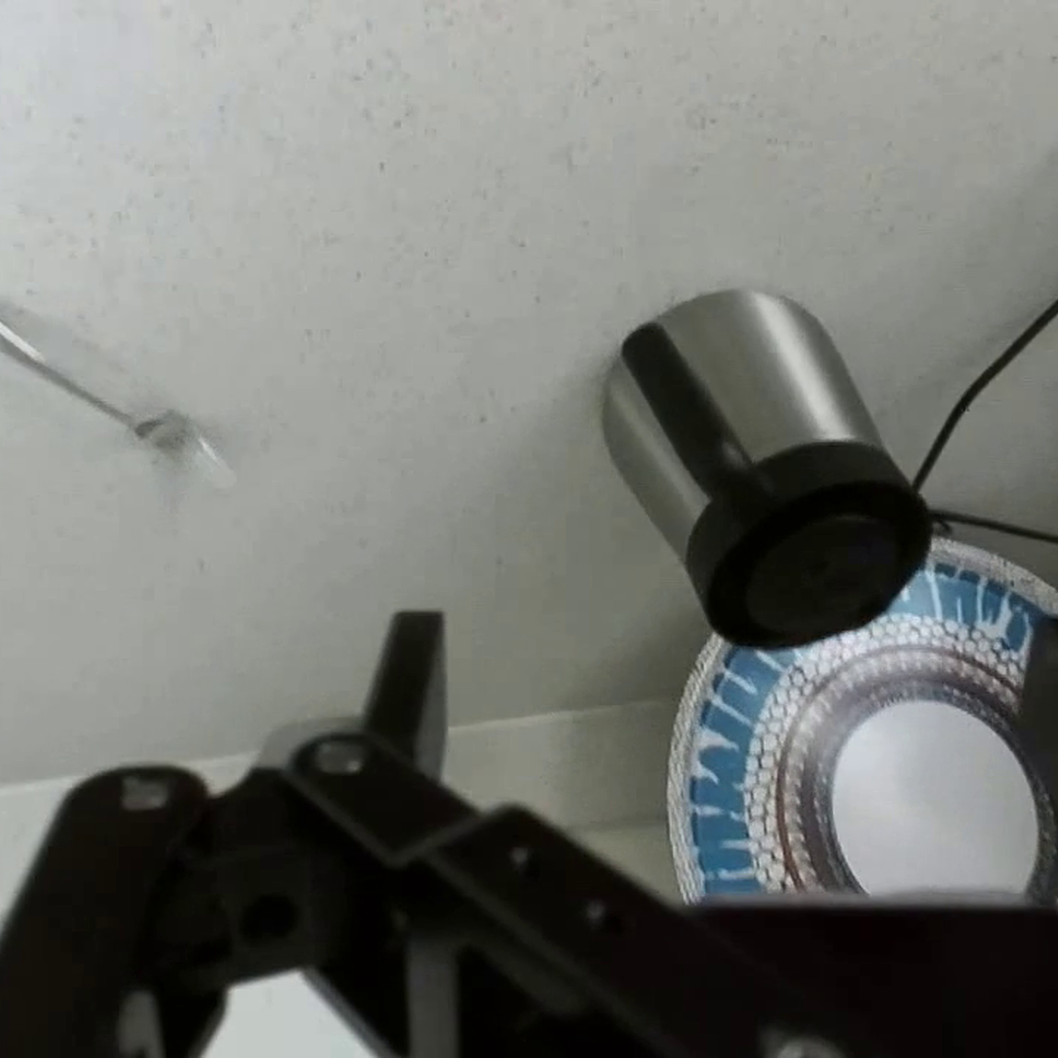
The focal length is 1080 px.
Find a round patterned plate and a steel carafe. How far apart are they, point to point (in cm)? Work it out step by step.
Round patterned plate: at (930, 794), depth ~ 82.0 cm
Steel carafe: at (756, 428), depth ~ 57.7 cm
Gap across the image ~ 31.5 cm
Depth gap = 82.0 - 57.7 = 24.3 cm
Straight-line distance = sqrt(gap across the image**2 + depth gap**2) = sqrt(31.5**2 + 24.3**2) = 39.8 cm
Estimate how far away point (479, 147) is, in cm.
55.6
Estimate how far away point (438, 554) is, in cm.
75.5
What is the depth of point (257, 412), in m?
0.64
